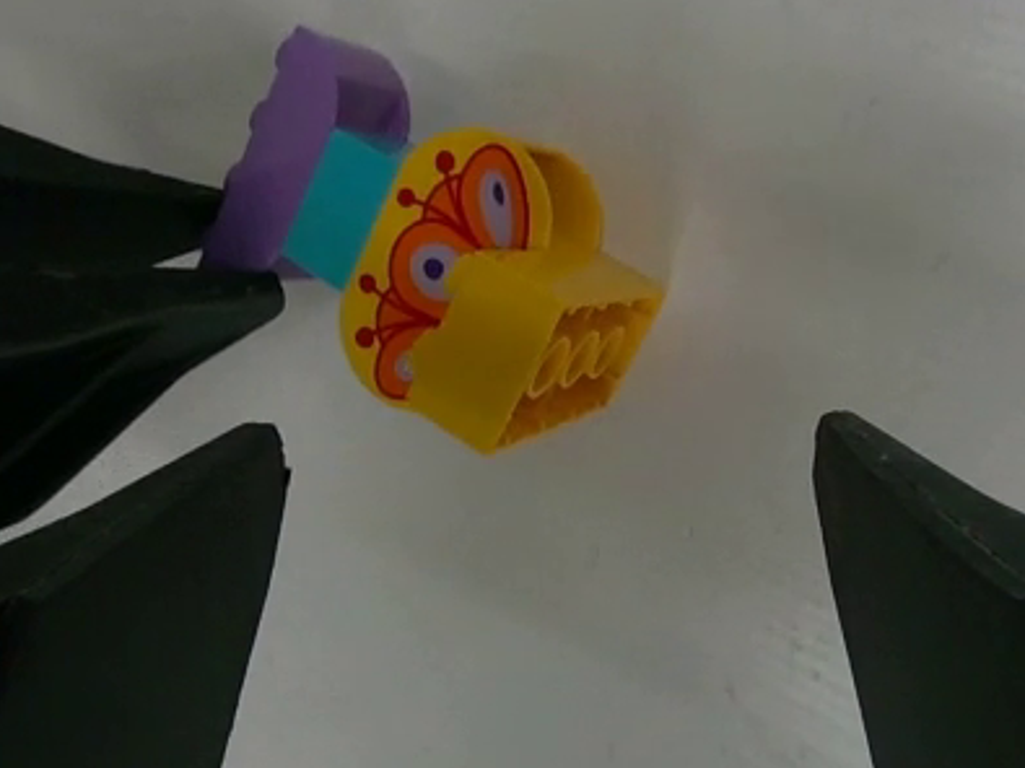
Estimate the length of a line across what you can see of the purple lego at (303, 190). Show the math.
Actual size ≈ 5.6 cm
Edges: (271, 270), (361, 46)
Apparent size = sqrt((361 - 271)^2 + (270 - 46)^2) = 241 px
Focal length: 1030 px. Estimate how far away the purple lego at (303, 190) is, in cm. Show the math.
Depth = focal length * actual size / apparent size = 1030 * 5.6 / 241 = 23.9 cm
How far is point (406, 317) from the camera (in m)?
0.215
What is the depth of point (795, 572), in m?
0.231
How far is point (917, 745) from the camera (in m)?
0.105
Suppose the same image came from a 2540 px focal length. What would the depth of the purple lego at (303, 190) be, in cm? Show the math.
Depth = focal length * actual size / apparent size = 2540 * 5.6 / 241 = 59.0 cm
